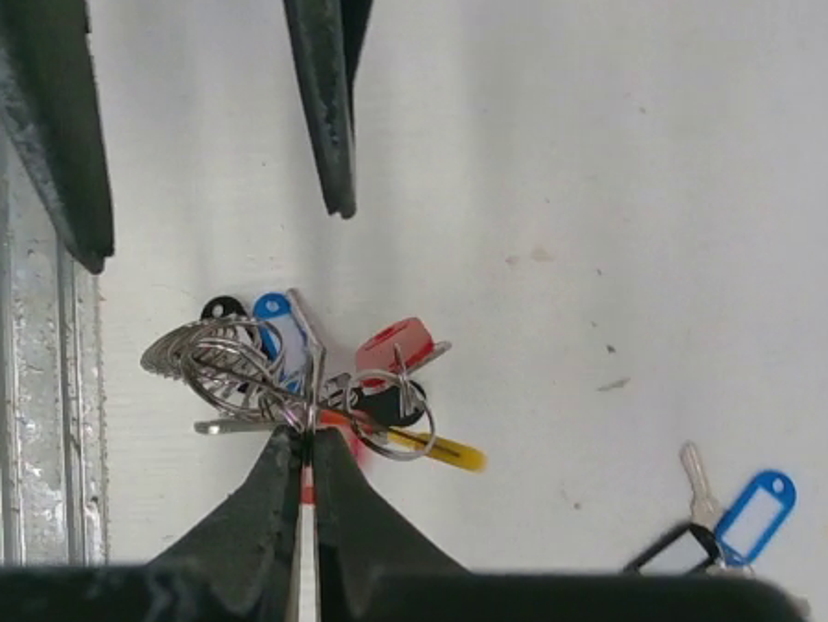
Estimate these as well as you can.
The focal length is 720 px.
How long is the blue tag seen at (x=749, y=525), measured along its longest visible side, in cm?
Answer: About 4.8 centimeters.
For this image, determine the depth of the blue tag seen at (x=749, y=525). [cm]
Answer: It's about 32.2 centimeters away.
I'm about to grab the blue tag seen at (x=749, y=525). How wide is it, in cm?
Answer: 2.2 centimeters, roughly.
